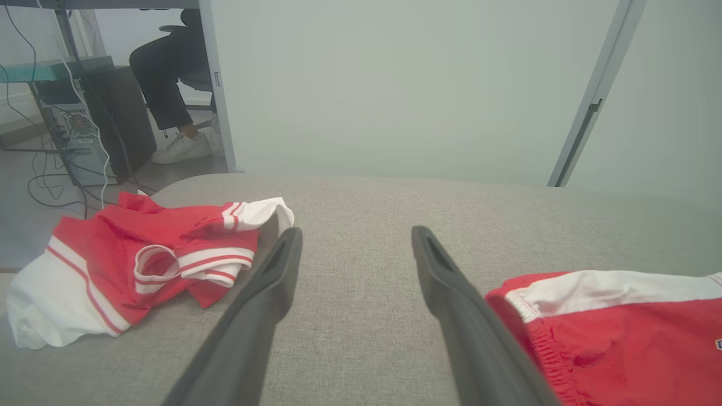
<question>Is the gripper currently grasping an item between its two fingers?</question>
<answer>No, it is not.</answer>
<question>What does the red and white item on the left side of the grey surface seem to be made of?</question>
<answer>Fabric</answer>
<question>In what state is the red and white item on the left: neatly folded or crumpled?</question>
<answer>Crumpled</answer>
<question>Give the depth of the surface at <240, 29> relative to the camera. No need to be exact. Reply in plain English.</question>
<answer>Looks like 65 cm.</answer>
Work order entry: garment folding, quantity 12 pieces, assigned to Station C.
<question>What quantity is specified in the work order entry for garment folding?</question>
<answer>The specified quantity is 12 pieces.</answer>
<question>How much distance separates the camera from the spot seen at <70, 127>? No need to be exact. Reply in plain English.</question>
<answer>94 cm from the camera.</answer>
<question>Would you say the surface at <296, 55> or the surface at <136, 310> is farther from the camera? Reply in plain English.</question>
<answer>The surface at <296, 55>, I'd say.</answer>
